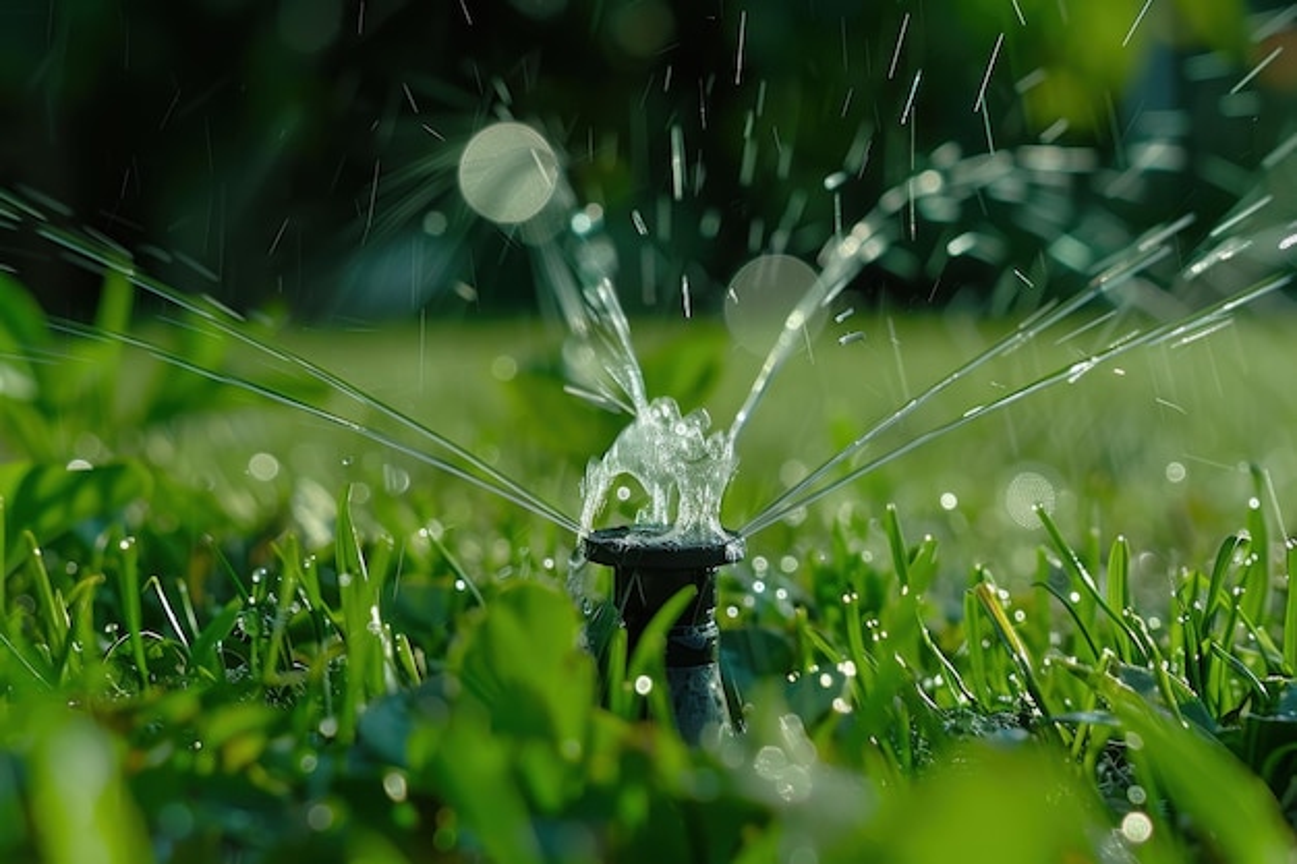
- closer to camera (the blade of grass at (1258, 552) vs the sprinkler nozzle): sprinkler nozzle
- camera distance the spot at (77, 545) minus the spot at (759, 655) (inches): 4.7
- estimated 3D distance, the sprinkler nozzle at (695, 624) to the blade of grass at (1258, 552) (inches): 6.9
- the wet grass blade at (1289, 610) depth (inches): 25.2
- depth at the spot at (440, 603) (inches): 27.5
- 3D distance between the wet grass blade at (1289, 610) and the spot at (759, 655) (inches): 5.3
